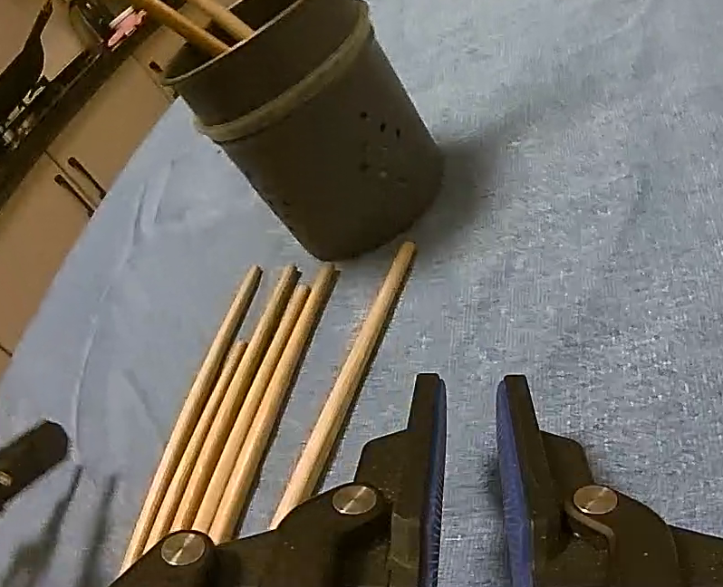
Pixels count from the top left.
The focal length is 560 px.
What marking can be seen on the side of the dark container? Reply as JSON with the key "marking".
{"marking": "small dots"}
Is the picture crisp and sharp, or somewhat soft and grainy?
The picture is somewhat soft and grainy.
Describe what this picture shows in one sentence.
A black gripper is open over a blue cloth where several thin wooden sticks lie beside a dark cup holding more sticks, with kitchen cupboards in the background.
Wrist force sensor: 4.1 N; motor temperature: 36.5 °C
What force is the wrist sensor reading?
The wrist force sensor reads 4.1 N.
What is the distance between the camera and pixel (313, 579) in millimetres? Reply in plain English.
Maybe 67 mm.
